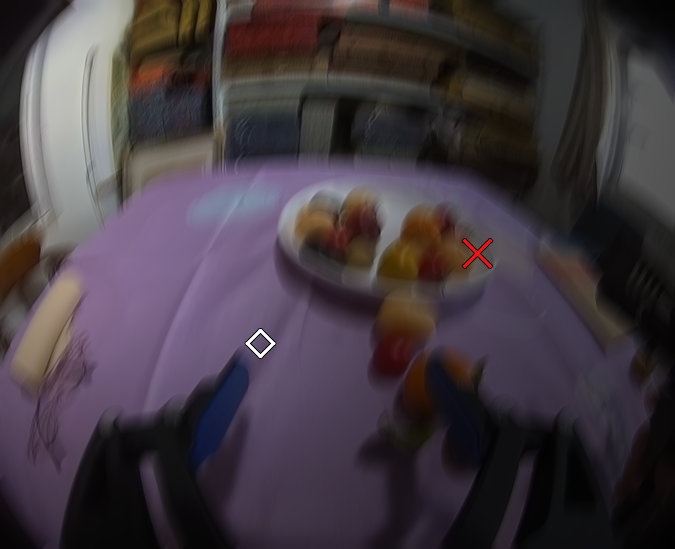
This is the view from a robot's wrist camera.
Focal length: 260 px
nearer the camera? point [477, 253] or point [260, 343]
Should be point [260, 343].
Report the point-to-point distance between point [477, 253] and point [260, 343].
Looks like 26.0cm.
